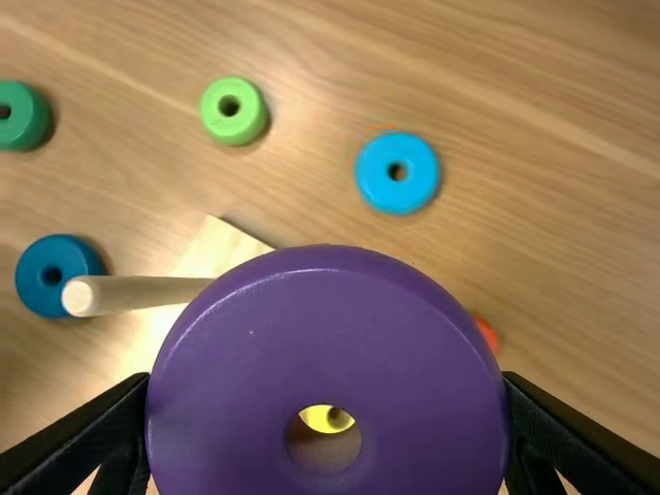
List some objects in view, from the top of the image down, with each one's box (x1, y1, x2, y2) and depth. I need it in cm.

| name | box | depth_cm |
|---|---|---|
| light green ring | [199, 76, 268, 146] | 30.6 |
| dark green ring | [0, 79, 52, 152] | 32.0 |
| light blue ring | [355, 132, 441, 214] | 29.8 |
| light blue ring | [14, 234, 107, 319] | 31.3 |

